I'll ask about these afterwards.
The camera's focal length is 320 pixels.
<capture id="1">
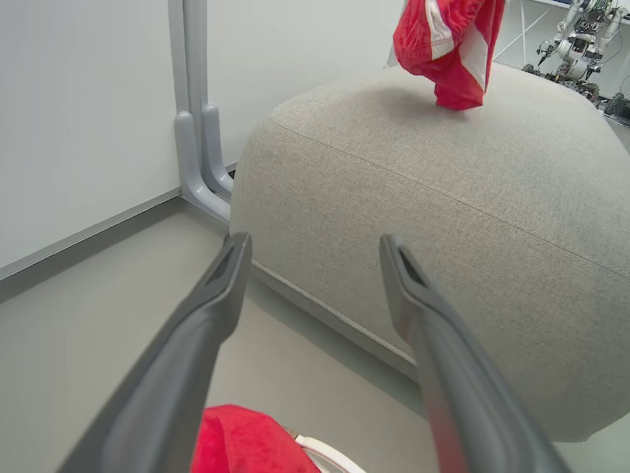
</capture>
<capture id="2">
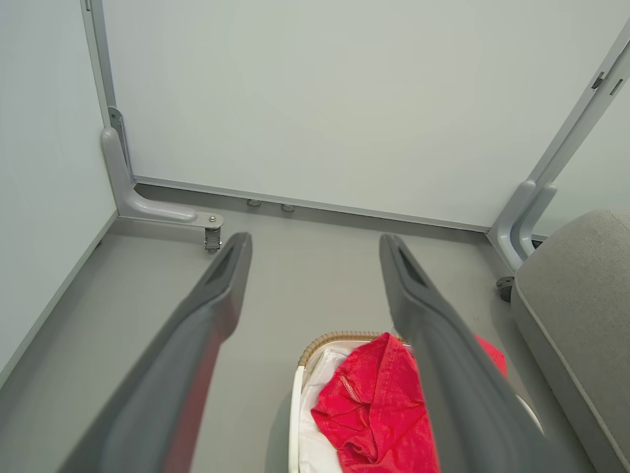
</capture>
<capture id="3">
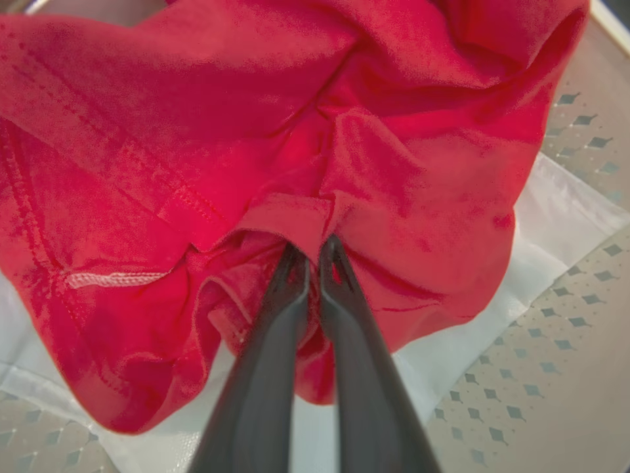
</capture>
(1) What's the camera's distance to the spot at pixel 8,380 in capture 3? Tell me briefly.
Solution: Depth: 12.4 cm.
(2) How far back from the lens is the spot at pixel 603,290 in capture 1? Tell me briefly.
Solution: Depth: 28.8 cm.
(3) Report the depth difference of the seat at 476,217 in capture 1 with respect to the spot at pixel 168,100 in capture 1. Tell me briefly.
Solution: I'd say -23.4 cm.
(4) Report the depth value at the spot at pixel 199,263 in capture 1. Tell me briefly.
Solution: 61.5 cm or so.
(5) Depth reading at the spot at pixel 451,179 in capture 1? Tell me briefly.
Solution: Somewhere near 33.8 cm.
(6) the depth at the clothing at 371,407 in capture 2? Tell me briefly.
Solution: The depth is 45.3 cm.
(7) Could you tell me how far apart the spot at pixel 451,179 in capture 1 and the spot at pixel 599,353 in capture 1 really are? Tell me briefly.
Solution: Best guess: 21.4 cm.
